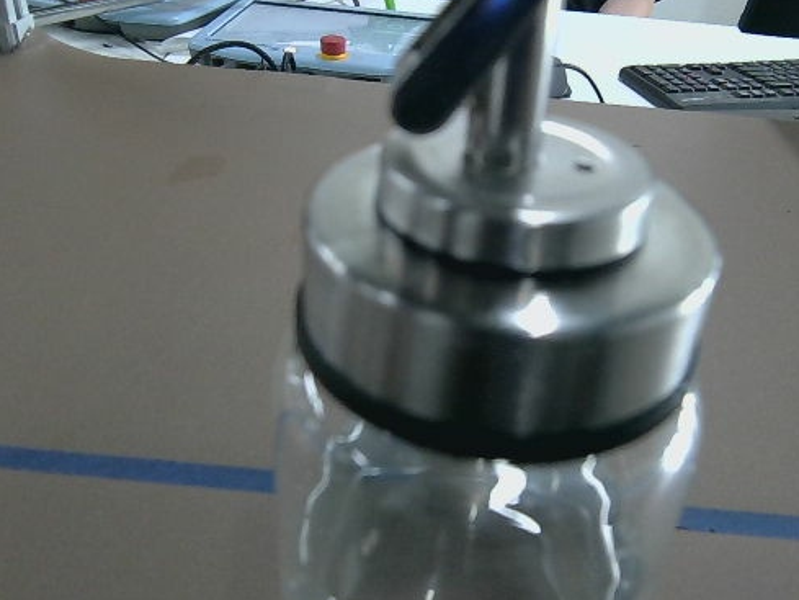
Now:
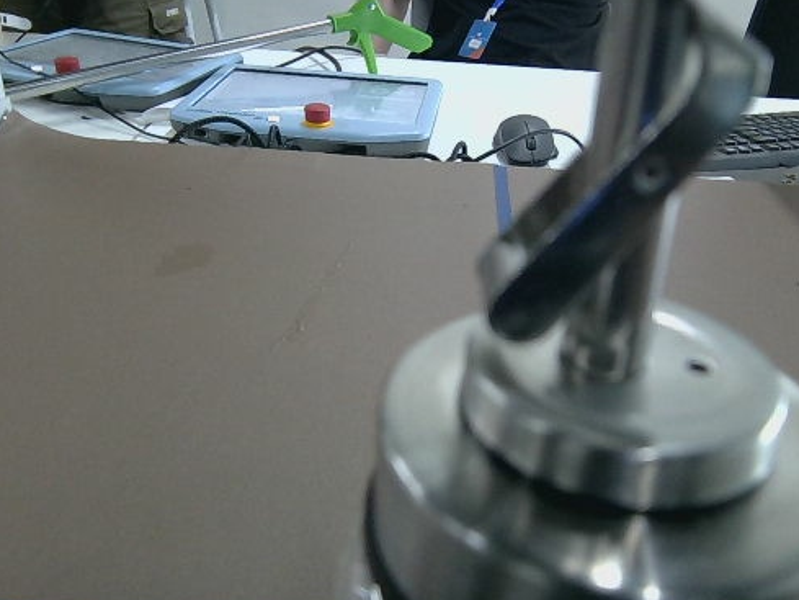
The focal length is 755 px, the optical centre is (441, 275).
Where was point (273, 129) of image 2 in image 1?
[287, 56]
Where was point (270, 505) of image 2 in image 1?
[269, 380]
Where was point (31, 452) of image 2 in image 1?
[52, 327]
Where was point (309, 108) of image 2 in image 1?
[325, 40]
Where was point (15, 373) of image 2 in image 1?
[37, 261]
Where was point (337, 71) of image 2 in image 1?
[355, 6]
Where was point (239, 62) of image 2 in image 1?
out of view
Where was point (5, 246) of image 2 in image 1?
[28, 151]
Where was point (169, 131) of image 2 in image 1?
[187, 60]
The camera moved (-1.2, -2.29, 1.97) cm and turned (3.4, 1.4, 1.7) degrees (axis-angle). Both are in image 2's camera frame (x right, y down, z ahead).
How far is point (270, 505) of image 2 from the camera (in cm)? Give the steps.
In image 1: (269, 380)
Lens distortion: small
With the camera's turn undone = (269, 380) rotated by (-3.4, -1.4, -1.7) degrees = (252, 432)
Shift in y = 432 - 505 = -73 px
Pixels from centre = 432 - 275 = 157 px
Depth = (focal length * move down - pixels from centre * move ahead) / shift = (755 * (-2.29) - 157 * 1.97) / (-73) = (-1728.95 - 309.29) / (-73) = -2038.24 / (-73) = 27.9 cm
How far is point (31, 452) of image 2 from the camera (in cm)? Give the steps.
In image 1: (52, 327)
Lens distortion: small
With the camera's turn undone = (52, 327) rotated by (-3.4, -1.4, -1.7) degrees = (28, 385)
Shift in y = 385 - 452 = -67 px
Pixels from centre = 385 - 275 = 110 px
Depth = (focal length * move down - pixels from centre * move ahead) / shift = (755 * (-2.29) - 110 * 1.97) / (-67) = (-1728.95 - 216.7) / (-67) = -1945.65 / (-67) = 29.0 cm
